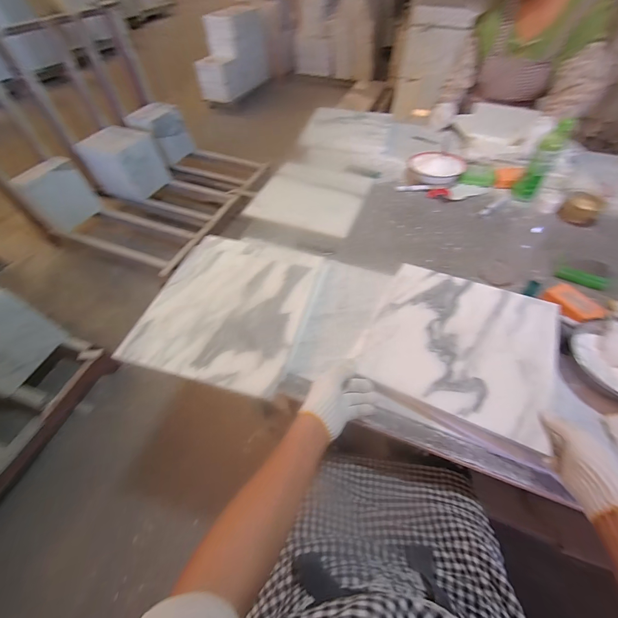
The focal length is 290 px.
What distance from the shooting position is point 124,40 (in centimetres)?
189.1

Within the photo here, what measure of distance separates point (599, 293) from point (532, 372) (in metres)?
0.322

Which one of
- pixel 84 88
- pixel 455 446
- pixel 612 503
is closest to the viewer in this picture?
pixel 612 503

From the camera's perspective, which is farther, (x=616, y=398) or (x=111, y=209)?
(x=111, y=209)

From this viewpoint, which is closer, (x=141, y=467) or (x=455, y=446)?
(x=455, y=446)

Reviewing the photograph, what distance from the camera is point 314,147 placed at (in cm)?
98.8

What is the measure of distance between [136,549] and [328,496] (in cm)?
91.5

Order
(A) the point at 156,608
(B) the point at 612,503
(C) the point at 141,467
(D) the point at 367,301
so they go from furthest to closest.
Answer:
1. (C) the point at 141,467
2. (D) the point at 367,301
3. (B) the point at 612,503
4. (A) the point at 156,608

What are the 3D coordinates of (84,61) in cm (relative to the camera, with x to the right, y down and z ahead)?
(-130.6, -144.1, 171.1)

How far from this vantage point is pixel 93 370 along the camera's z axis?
4.165 feet

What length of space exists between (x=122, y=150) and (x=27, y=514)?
1.798 m

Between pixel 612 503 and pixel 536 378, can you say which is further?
pixel 536 378

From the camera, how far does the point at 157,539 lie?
1.016m

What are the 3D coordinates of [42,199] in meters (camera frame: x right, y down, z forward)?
(-1.425, -0.587, 1.570)

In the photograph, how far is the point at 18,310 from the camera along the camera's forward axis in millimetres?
1070

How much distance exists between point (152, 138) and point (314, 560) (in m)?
2.228

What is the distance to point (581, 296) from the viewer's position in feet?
1.946

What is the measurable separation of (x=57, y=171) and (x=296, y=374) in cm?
194.3

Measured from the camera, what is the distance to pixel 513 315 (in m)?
0.553

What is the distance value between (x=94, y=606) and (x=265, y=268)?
1240 mm

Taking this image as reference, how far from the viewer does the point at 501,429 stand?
437 millimetres

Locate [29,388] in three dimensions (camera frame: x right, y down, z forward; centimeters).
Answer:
(-110.9, 31.6, 116.5)

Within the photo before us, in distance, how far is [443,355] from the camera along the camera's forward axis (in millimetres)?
516
